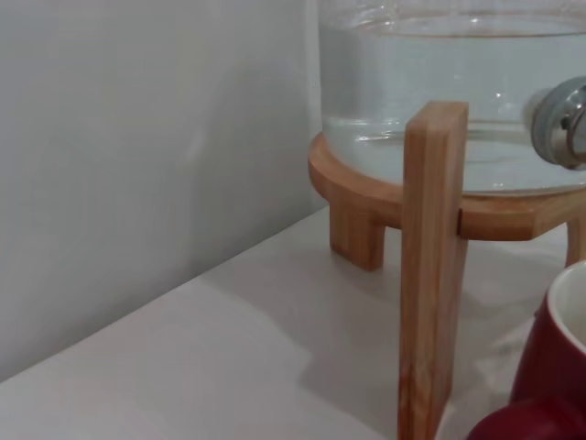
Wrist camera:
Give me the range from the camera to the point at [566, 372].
0.171 meters.

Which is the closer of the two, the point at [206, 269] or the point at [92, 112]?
The point at [92, 112].

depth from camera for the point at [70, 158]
0.287 meters.

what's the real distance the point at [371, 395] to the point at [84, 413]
0.134 meters.

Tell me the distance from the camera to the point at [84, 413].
0.262 meters.

